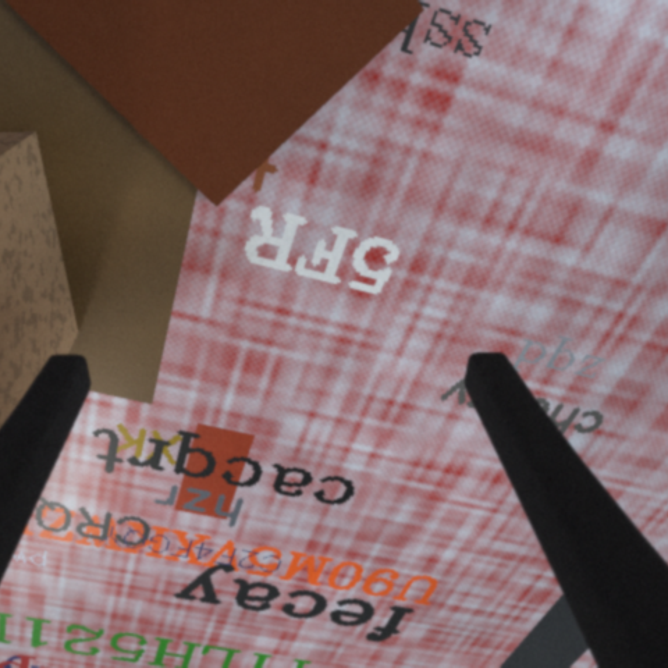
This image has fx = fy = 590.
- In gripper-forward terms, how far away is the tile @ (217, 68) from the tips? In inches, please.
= 2.3
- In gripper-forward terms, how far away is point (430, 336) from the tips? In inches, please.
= 2.7
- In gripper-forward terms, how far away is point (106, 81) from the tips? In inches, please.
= 2.3
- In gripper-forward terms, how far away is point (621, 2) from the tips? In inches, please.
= 2.6
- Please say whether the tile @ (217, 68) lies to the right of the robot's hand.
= No
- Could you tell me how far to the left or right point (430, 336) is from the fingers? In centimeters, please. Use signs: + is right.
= 4.7
